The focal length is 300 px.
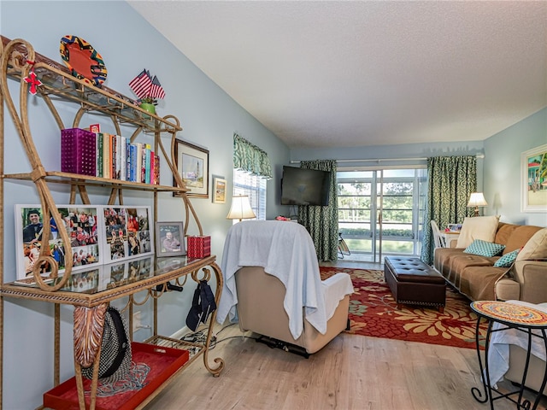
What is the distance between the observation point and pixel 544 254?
2.87 meters

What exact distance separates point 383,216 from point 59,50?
20.5ft

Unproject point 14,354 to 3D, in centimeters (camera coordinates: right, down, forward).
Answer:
(-120, 69, 137)

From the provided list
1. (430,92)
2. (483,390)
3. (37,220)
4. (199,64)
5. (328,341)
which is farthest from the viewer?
(430,92)

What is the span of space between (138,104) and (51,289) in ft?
4.17

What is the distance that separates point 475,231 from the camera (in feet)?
15.6

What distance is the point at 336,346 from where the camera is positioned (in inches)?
101

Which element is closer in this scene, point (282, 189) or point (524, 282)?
point (524, 282)

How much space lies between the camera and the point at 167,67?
2484 millimetres

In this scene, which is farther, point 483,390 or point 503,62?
point 503,62

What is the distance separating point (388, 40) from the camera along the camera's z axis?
238cm

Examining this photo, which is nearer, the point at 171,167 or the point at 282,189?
the point at 171,167

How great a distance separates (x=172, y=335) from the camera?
259 cm

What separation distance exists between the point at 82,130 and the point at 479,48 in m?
2.96

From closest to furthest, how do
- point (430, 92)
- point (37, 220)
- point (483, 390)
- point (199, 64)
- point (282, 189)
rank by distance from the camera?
point (37, 220), point (483, 390), point (199, 64), point (430, 92), point (282, 189)

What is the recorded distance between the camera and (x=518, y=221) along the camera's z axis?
455 centimetres

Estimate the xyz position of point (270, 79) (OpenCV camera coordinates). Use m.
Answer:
(-0.03, -1.33, 3.15)

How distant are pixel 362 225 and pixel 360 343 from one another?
14.6ft

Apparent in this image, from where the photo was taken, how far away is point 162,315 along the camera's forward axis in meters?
2.47

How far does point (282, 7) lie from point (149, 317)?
2.45 m

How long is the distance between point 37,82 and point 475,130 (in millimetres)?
5865

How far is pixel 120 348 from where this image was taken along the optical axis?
5.02ft

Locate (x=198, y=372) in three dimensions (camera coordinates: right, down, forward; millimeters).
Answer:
(-533, 1198, 2127)
